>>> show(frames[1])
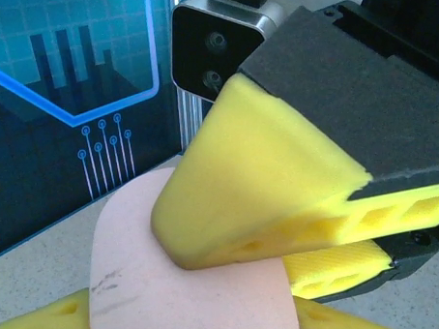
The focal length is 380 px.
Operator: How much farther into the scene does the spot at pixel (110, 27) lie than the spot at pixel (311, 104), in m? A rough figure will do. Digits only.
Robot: 0.57
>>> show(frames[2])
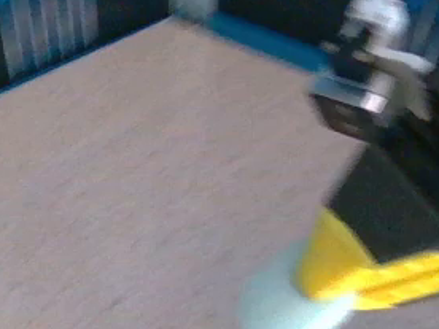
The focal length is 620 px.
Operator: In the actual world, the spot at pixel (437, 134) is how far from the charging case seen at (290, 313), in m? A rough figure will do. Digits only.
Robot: 0.10
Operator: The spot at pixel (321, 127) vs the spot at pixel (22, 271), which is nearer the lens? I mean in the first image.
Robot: spot at pixel (321, 127)
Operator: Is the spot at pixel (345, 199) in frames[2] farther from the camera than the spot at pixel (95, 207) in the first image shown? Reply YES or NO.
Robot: NO
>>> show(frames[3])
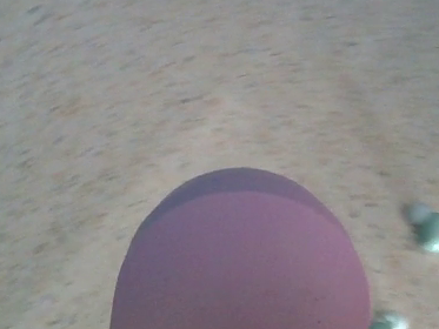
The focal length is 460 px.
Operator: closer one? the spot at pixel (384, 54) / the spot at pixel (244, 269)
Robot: spot at pixel (244, 269)
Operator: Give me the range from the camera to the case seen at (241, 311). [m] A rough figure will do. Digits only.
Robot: 0.07
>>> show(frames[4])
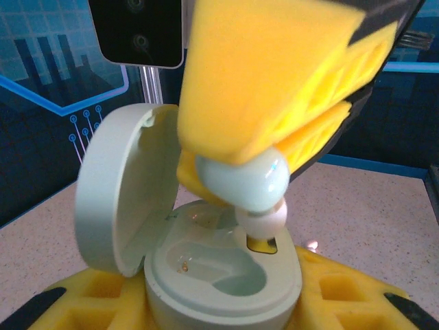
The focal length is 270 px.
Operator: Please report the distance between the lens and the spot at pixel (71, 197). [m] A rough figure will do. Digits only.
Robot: 0.55
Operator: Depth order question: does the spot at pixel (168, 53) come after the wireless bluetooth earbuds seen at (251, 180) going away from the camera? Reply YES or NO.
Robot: YES
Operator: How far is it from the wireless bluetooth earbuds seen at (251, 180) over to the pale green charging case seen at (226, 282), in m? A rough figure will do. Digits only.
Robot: 0.03
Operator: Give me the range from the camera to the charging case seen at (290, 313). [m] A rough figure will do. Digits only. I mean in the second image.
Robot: 0.27
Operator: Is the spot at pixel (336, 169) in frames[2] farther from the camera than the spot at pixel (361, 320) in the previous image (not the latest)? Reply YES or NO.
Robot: YES
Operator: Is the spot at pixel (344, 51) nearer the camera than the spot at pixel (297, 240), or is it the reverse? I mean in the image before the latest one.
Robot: spot at pixel (297, 240)
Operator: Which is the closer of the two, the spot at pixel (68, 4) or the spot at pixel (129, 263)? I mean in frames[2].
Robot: spot at pixel (129, 263)
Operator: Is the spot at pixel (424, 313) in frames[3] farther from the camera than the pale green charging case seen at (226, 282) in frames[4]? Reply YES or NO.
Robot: YES
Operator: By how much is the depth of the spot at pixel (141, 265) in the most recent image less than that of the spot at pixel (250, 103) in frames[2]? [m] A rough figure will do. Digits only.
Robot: 0.60
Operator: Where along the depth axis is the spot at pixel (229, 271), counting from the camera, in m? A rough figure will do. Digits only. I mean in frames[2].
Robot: 0.46
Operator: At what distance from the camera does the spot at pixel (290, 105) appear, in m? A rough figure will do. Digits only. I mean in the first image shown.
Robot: 0.07
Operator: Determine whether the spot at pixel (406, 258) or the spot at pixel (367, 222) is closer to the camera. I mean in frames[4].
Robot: spot at pixel (406, 258)
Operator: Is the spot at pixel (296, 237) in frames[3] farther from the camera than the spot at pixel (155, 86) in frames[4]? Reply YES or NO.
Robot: NO
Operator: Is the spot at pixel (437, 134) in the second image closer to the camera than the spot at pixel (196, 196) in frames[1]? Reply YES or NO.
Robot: NO
